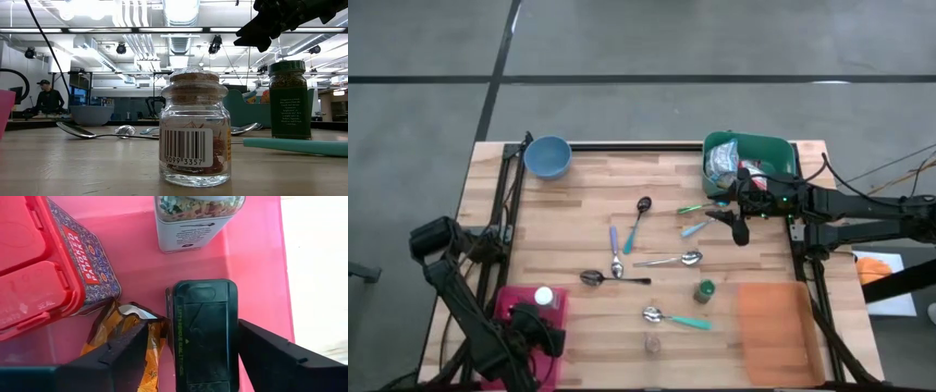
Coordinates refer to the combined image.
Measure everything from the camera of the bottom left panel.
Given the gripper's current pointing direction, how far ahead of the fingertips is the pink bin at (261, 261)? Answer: around 7.0 cm
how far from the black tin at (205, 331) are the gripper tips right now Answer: around 3.1 cm
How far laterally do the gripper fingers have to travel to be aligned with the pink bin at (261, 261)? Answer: 7.0 cm to the right
